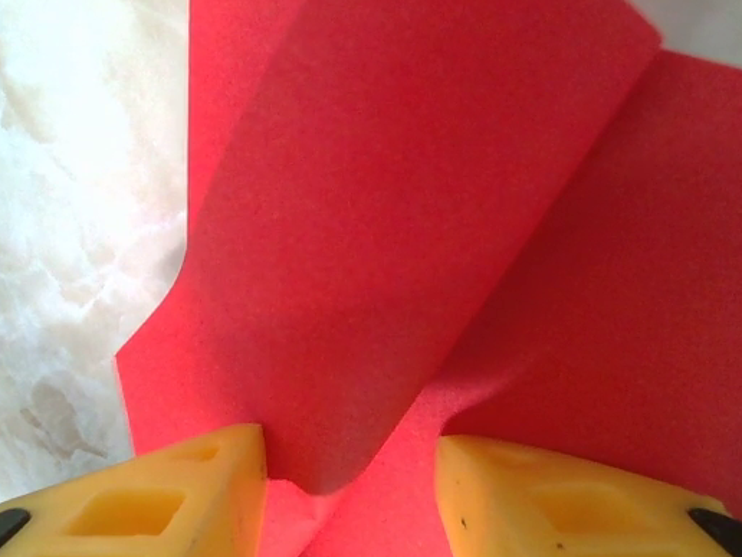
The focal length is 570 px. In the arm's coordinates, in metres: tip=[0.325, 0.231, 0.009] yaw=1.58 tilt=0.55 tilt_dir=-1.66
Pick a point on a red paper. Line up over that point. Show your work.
Red paper: at (452, 65)
Spot straight below the gripper: (362, 450)
Offset right in the image ~ 0.011 m
Offset up in the image ~ 0.062 m
Image right, in the arm's axes = (cos(yaw), sin(yaw)) = (cos(1.58), sin(1.58)) = (-0.009, 1.000)
Image up, in the arm's axes = (-sin(yaw), cos(yaw)) = (-1.000, -0.009)
Move = offset right * image right + offset up * image up = 0.011 * (-0.009, 1.000) + 0.062 * (-1.000, -0.009) = (-0.062, 0.010) m
Target = tip + move = (0.325, 0.231) + (-0.062, 0.010) = (0.263, 0.241) m
Length of the move = sqrt((-0.062)**2 + 0.010**2) = 0.063 m
Lined up before moving (within 0.02 m)? 0.063 >= 0.02, so no
